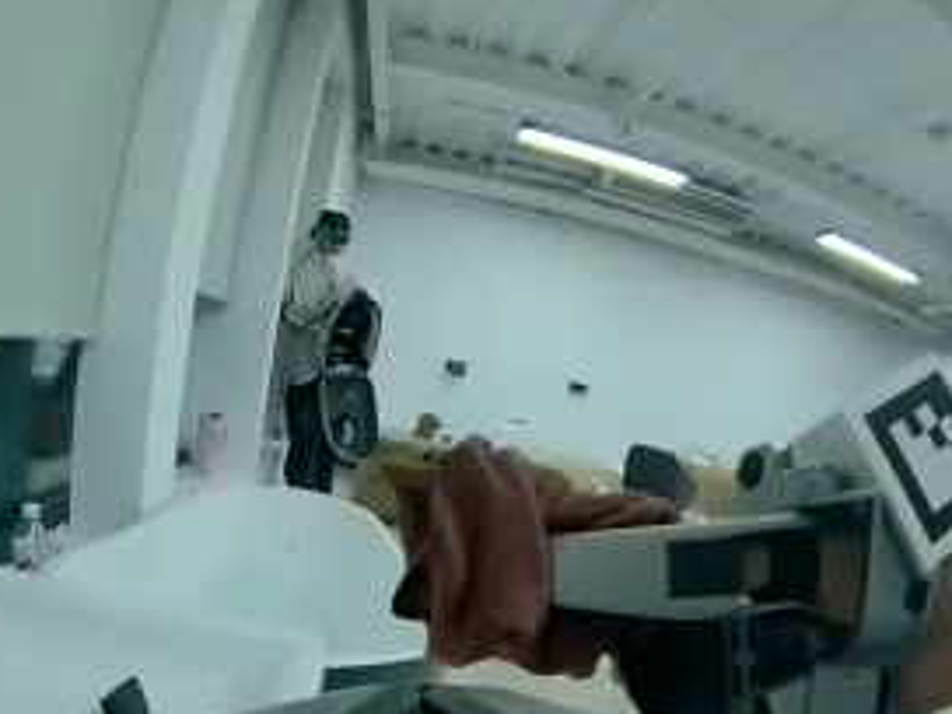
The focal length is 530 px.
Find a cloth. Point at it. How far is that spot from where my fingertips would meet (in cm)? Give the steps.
Where the fingertips would meet: pixel (440, 677), depth ≈ 11.0 cm
Cloth: pixel (484, 519), depth ≈ 20.3 cm
Forward = object depth − fingertip depth = 20.3 − 11.0 = 9.3 cm
Right of the fingertips ≈ 2.3 cm
Down from the fingertips ≈ -2.0 cm
Straight-line distance = √(forward² + right² + down²) = √(9.3² + 2.3² + (-2.0)²) = 9.8 cm
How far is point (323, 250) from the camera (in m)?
2.57
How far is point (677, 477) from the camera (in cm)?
241.1
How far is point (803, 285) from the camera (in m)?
4.20
